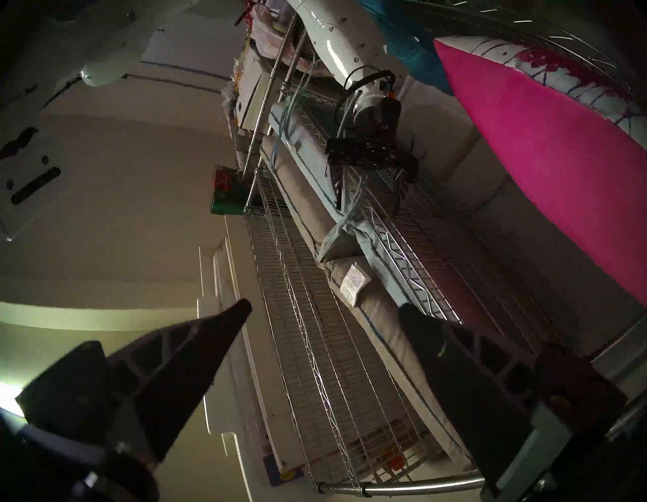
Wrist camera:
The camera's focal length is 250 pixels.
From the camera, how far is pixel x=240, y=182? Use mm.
1401 millimeters
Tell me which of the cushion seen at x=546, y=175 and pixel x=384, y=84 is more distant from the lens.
pixel x=384, y=84
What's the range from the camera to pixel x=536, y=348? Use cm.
39.4 centimeters
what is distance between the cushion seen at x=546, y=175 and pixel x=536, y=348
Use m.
0.371 meters
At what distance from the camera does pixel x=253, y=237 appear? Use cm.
116.4 centimeters
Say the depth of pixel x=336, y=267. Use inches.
22.8 inches
